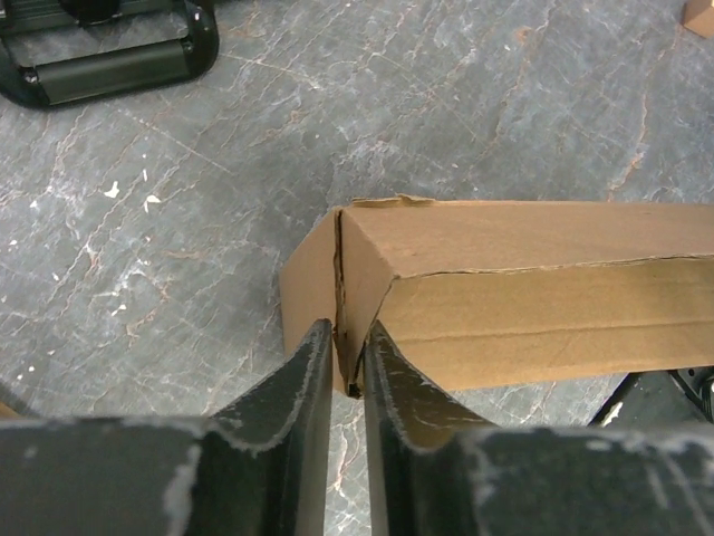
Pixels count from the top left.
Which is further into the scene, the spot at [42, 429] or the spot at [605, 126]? The spot at [605, 126]
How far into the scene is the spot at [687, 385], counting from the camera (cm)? 39 centimeters
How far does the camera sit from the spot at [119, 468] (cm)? 3 centimeters
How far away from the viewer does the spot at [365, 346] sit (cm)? 13 centimeters
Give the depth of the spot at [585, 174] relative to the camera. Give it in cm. 41 centimeters
